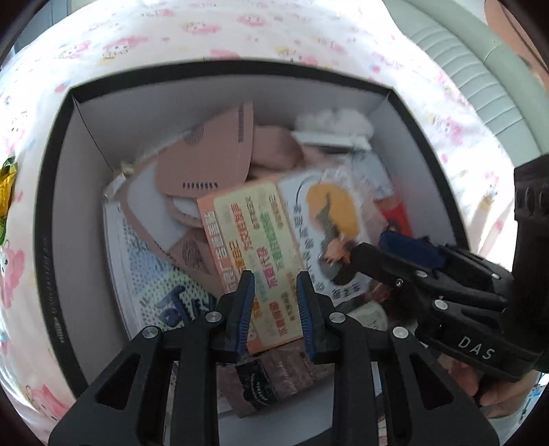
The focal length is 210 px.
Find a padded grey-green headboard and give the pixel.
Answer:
(480, 69)

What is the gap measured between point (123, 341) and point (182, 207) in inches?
4.20

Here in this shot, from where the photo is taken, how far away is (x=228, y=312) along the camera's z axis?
3.14 inches

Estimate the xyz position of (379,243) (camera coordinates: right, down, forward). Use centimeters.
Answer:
(8.5, 1.6, 15.4)

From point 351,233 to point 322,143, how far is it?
0.083 metres

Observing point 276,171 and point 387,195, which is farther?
point 387,195

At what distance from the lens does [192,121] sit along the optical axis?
0.483ft

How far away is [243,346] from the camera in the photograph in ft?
0.222

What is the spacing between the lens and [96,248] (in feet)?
0.359

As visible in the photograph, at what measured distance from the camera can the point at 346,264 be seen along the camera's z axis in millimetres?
139

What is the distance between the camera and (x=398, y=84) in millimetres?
343

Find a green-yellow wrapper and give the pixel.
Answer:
[7, 185]

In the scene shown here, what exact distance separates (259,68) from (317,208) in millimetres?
110

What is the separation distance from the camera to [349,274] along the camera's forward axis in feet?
0.451

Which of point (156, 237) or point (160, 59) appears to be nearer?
point (156, 237)

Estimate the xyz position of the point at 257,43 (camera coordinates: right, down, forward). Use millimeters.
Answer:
(-30, -341, 289)

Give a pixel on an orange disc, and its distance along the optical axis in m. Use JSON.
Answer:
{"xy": [329, 213], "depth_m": 0.144}

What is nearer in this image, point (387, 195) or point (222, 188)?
point (222, 188)

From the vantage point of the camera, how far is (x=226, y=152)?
13.5cm

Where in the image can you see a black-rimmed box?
[45,223]

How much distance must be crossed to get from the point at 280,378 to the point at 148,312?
95 millimetres
